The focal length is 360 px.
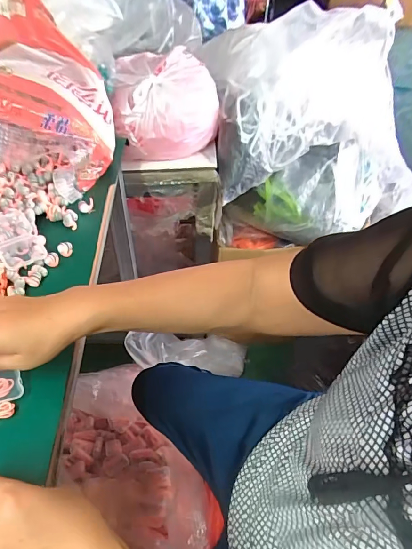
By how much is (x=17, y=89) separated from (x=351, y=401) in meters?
0.57

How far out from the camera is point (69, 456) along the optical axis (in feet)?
2.29

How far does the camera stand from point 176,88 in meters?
0.75

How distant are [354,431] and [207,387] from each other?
301 mm

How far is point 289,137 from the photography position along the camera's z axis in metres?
0.83

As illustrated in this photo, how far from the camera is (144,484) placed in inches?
25.56

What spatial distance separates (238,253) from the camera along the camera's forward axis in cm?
95.0

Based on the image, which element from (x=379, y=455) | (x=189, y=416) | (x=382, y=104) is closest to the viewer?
(x=379, y=455)

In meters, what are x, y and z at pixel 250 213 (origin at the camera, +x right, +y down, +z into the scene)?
(0.097, -0.124, 0.961)

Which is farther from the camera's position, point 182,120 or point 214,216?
point 214,216

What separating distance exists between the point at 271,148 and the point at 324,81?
240 millimetres

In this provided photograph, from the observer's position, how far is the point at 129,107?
2.388ft

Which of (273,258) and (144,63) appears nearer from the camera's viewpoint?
(273,258)

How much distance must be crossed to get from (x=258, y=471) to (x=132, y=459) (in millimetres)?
444

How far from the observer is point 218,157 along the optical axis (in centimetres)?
80.6

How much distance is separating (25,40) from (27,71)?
38mm

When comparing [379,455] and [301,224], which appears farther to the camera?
[301,224]

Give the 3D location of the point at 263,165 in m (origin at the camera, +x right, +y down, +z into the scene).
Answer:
(0.104, -0.196, 0.819)

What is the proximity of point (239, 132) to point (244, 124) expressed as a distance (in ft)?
0.08

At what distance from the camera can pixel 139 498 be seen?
2.078 feet

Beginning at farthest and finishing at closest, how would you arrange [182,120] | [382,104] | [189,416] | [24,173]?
[382,104] > [182,120] > [24,173] > [189,416]

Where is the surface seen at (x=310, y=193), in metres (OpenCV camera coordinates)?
(0.219, -0.156, 0.907)

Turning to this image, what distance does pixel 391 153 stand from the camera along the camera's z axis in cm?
108.9
